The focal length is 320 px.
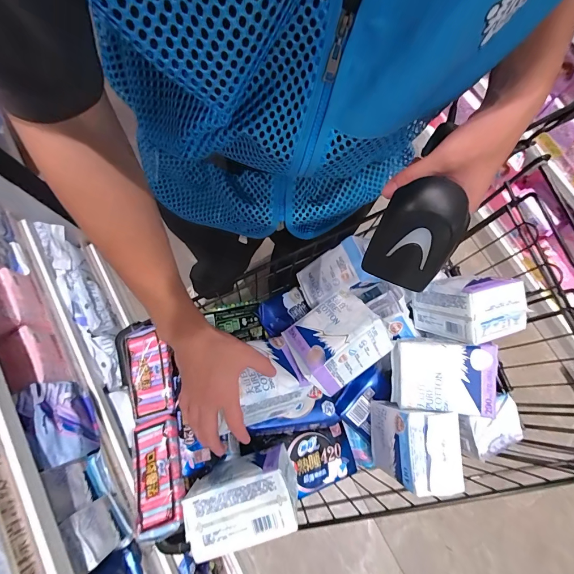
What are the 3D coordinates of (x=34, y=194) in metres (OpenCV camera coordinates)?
(-0.718, -0.261, 0.955)

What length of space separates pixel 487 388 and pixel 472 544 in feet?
3.53

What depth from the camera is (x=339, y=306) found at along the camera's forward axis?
1.523 ft

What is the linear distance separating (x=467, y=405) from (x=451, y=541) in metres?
1.05

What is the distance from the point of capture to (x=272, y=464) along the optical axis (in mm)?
388

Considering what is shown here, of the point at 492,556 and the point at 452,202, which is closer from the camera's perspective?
the point at 452,202

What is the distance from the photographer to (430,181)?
26.6 cm

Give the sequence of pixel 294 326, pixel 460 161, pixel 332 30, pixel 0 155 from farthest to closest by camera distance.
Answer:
pixel 0 155, pixel 294 326, pixel 460 161, pixel 332 30

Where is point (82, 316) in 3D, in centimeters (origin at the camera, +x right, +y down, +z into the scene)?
(-59.4, 8.9, 95.7)

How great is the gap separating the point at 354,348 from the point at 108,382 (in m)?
0.78

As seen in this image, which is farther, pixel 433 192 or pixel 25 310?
pixel 25 310

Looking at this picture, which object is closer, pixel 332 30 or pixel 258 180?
pixel 332 30

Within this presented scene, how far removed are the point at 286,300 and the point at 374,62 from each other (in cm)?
36.5

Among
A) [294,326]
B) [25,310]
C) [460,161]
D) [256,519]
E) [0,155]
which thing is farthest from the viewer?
[0,155]

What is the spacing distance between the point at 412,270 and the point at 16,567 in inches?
25.42

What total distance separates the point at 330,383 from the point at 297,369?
53 millimetres

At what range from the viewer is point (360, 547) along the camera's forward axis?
3.515 feet

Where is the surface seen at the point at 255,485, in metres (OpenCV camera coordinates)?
(-0.037, 0.237, 0.376)

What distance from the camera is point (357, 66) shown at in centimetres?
23.7

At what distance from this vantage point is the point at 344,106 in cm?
25.8

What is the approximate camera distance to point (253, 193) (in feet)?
1.39

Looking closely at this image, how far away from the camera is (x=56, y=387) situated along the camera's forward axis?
0.66 m

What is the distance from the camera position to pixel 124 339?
0.48 meters
